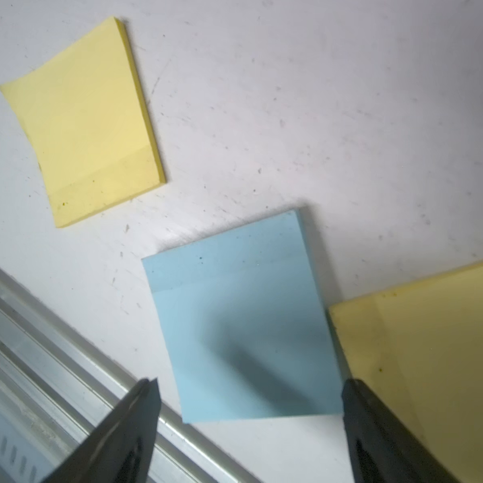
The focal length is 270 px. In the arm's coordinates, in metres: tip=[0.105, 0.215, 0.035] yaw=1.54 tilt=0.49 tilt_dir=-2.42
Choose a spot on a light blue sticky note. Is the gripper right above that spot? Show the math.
Light blue sticky note: at (241, 318)
Spot straight below the gripper: (263, 361)
Error right in the image ~ -0.010 m
Error up in the image ~ 0.017 m
Image right, in the arm's axes = (cos(yaw), sin(yaw)) = (cos(1.54), sin(1.54)) = (0.031, 1.000)
Image up, in the arm's axes = (-sin(yaw), cos(yaw)) = (-1.000, 0.031)
Move = error right * image right + error up * image up = -0.010 * (0.031, 1.000) + 0.017 * (-1.000, 0.031) = (-0.017, -0.009) m
Goal = tip + move = (0.105, 0.215) + (-0.017, -0.009) = (0.088, 0.206) m
Length of the move = sqrt((-0.017)**2 + (-0.009)**2) = 0.019 m
Lined up (within 0.02 m)? 0.019 < 0.02, so yes
